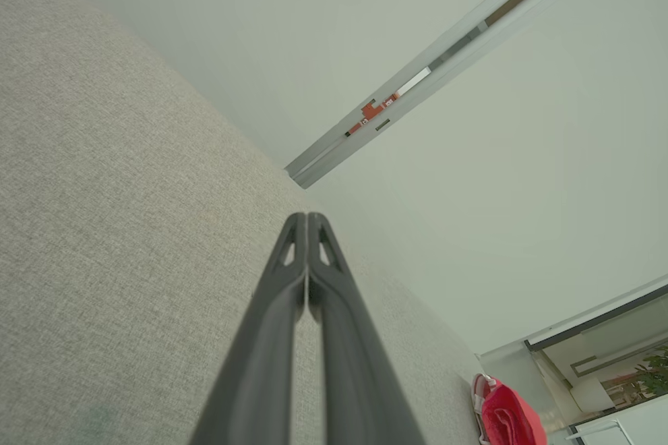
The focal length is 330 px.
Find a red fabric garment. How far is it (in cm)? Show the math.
Position in the image: (509, 417)
Edge pixels: (487, 434), (536, 414)
Apparent span = sqrt((536 - 487)^2 + (434 - 414)^2) = 53 px
Real span: about 7.3 cm
Distance = focal length * real span / apparent span = 330 * 7.3 / 53 = 45.5 cm
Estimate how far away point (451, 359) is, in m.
0.547
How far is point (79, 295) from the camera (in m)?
0.174
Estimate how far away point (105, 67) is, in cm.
29.8
